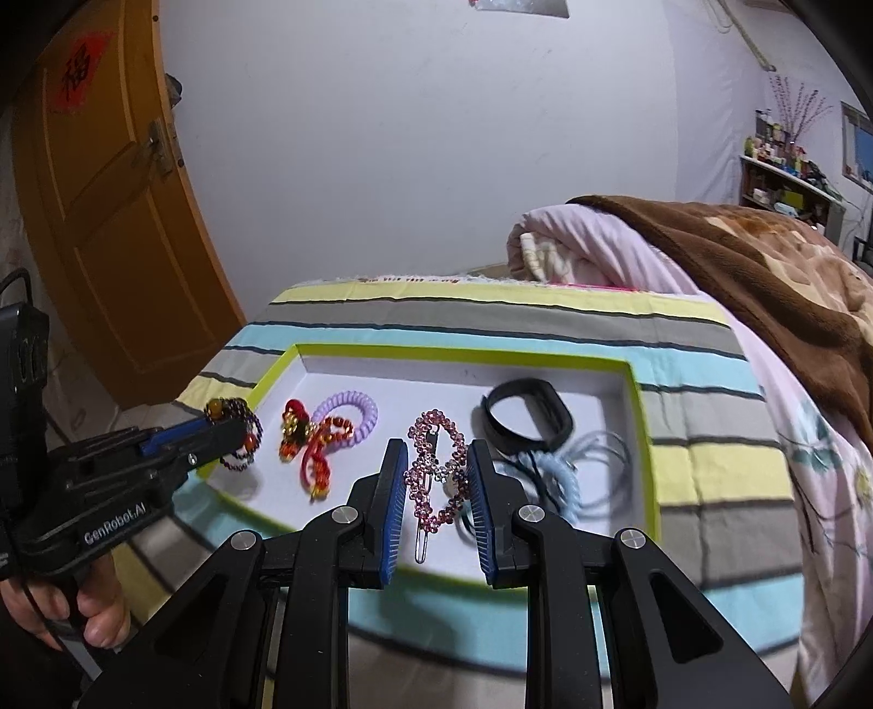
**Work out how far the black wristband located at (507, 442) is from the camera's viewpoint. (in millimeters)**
194 millimeters or so.

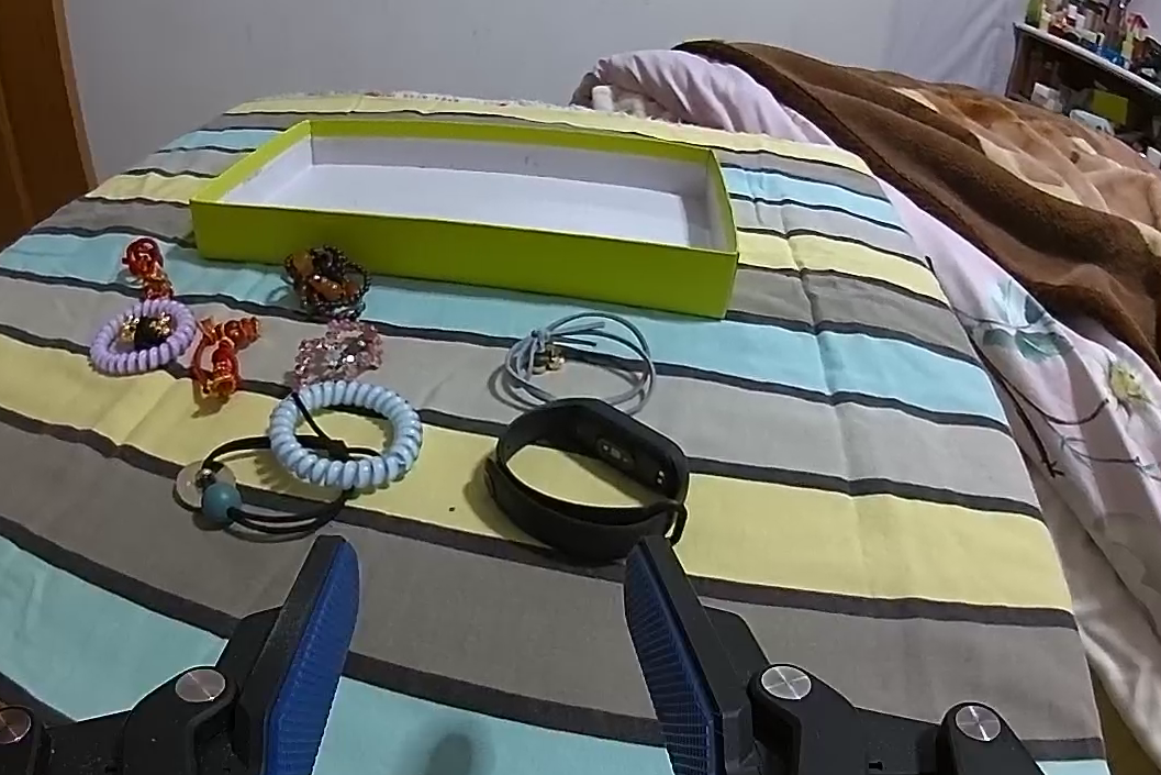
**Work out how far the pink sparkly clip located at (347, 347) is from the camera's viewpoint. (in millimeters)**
280 millimeters or so.

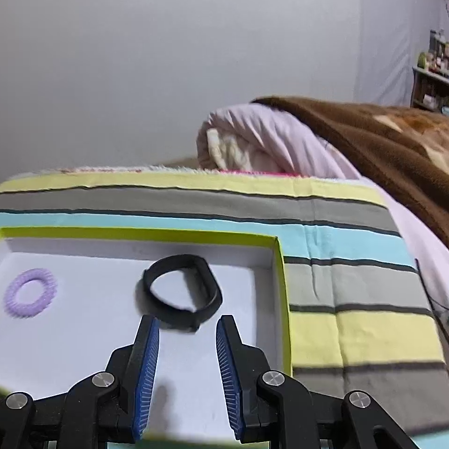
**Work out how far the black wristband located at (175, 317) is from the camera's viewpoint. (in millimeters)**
190 millimeters or so.

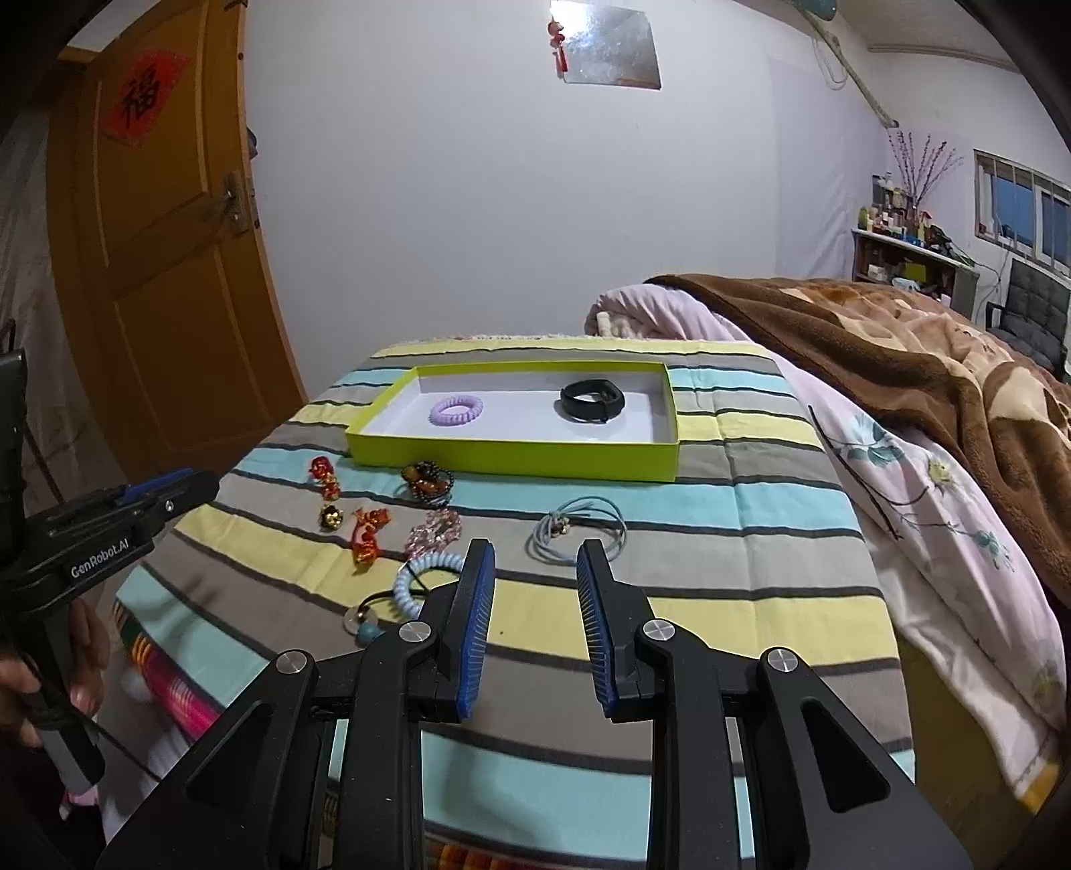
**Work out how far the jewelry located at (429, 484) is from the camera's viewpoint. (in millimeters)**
305 millimeters or so.

